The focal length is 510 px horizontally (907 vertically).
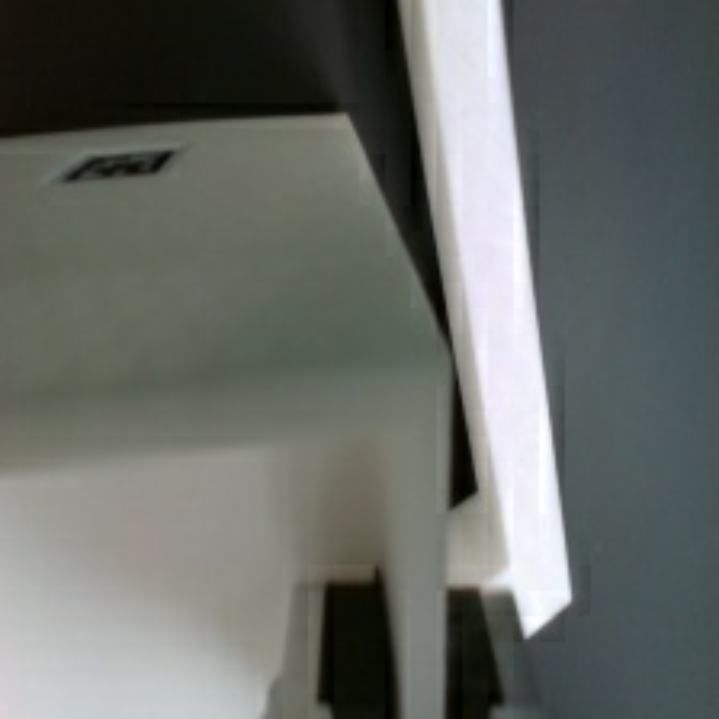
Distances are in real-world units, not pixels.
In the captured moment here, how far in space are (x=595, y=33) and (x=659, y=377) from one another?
8.4 cm

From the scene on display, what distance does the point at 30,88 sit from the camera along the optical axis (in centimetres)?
15.1

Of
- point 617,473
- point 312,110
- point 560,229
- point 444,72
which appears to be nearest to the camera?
point 444,72

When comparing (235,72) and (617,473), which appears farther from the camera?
(617,473)

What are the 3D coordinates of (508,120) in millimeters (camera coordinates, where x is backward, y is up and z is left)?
(-144, 37, -41)

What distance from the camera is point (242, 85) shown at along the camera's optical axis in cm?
15.9

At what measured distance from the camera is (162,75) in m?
0.155

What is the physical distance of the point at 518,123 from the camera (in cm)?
17.6

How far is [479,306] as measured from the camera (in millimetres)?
154

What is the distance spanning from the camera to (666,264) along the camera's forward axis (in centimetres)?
19.5

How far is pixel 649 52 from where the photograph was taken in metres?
0.178

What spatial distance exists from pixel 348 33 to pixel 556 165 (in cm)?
7.8

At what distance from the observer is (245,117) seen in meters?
0.161

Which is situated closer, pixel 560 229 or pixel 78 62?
pixel 78 62

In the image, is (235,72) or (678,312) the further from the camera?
(678,312)

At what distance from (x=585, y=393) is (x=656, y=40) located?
0.076 meters

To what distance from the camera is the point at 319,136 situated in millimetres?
121

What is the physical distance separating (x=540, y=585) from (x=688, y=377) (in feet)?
0.283

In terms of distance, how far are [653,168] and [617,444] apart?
6.3 centimetres

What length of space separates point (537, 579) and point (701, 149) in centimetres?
10.9

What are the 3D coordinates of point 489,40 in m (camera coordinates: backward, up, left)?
(-0.139, 0.048, -0.034)

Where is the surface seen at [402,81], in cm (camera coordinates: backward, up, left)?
(-16.7, 5.0, -1.3)

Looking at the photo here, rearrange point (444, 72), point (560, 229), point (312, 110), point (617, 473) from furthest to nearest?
point (617, 473), point (560, 229), point (312, 110), point (444, 72)
